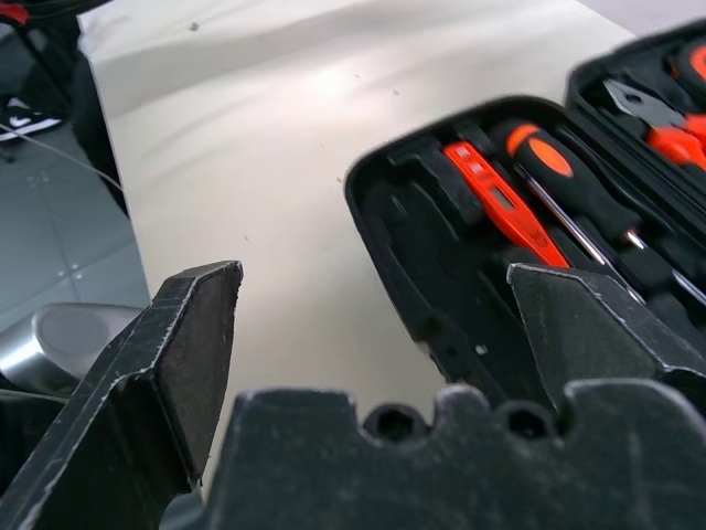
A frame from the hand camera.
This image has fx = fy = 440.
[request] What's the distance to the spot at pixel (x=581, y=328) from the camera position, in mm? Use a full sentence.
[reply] The estimated depth of the spot at pixel (x=581, y=328) from the camera is 74 mm.
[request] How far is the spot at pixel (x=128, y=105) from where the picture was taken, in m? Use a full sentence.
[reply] The distance between the lens and the spot at pixel (x=128, y=105) is 0.347 m.
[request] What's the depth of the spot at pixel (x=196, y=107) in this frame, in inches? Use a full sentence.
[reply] The spot at pixel (x=196, y=107) has a depth from the camera of 13.1 in.
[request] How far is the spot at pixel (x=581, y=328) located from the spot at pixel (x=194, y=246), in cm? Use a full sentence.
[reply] Between the spot at pixel (x=581, y=328) and the spot at pixel (x=194, y=246), the distance is 22.8 cm.
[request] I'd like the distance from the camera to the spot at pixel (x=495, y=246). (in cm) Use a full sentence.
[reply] Seen from the camera, the spot at pixel (x=495, y=246) lies at a depth of 22.6 cm.
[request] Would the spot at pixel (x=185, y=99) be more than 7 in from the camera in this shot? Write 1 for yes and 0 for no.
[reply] 1
